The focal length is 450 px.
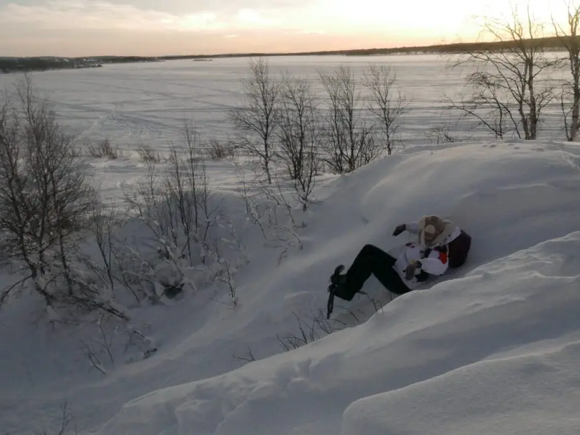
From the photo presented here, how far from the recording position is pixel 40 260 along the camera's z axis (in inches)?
435

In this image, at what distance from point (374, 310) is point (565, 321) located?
285cm

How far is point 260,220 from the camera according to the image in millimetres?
10879

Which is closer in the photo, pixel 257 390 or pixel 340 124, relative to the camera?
pixel 257 390

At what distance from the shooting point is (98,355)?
9.80 m

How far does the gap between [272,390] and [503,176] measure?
172 inches

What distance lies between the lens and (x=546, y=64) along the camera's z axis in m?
16.8

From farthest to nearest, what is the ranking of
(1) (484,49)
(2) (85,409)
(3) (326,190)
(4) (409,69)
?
(4) (409,69) → (1) (484,49) → (3) (326,190) → (2) (85,409)

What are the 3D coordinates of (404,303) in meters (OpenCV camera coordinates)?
(1.05, 0.79, 4.19)

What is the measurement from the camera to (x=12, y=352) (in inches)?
402

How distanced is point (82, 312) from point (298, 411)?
29.5 feet

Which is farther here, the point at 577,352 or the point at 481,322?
the point at 481,322

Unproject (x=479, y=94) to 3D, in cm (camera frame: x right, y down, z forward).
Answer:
(727, -474, 1752)

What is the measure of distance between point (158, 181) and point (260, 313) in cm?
982

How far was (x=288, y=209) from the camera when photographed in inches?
409

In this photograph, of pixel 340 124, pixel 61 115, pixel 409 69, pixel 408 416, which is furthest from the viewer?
pixel 409 69

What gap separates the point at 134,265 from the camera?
11.3m

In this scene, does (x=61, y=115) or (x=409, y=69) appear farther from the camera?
(x=409, y=69)

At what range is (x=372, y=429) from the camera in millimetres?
2496

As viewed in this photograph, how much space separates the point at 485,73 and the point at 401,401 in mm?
17263

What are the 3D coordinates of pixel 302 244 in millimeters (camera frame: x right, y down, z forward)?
(242, 514, 8709)

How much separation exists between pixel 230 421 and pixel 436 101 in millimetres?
31629

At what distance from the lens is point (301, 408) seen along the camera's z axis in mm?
3315
